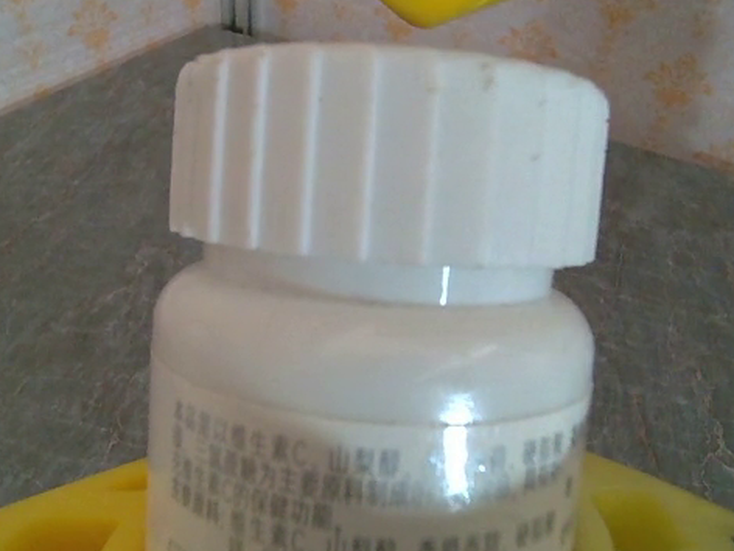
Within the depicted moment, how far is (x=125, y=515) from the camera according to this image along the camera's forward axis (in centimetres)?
6.9

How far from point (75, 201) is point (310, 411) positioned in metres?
0.403

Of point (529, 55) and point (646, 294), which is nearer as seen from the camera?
point (646, 294)

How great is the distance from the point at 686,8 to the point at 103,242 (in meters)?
0.515

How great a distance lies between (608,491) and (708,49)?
0.588m

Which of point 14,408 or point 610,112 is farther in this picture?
point 610,112

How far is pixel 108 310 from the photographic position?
329 millimetres

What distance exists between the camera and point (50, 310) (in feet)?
1.064

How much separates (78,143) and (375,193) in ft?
1.556

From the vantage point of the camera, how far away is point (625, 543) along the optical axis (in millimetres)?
71

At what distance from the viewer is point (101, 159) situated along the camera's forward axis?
1.439 feet

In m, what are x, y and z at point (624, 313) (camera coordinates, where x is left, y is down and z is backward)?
(-0.153, 0.022, -0.371)

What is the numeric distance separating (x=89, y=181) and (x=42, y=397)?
18.6 cm

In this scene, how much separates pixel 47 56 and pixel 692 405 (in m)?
0.548

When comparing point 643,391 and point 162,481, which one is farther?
point 643,391

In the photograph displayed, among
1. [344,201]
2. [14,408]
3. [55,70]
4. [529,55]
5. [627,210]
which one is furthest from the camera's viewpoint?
[529,55]

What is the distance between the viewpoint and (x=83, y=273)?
0.349 m

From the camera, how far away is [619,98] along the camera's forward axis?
59.7cm

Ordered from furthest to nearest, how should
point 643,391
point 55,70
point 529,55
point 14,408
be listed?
point 529,55, point 55,70, point 643,391, point 14,408

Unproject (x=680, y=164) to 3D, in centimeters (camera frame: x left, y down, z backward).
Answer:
(-26.8, -9.5, -52.6)

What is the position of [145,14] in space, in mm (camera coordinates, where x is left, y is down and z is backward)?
(225, -265, -597)

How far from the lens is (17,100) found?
49.5cm

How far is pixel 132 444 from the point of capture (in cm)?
27.1
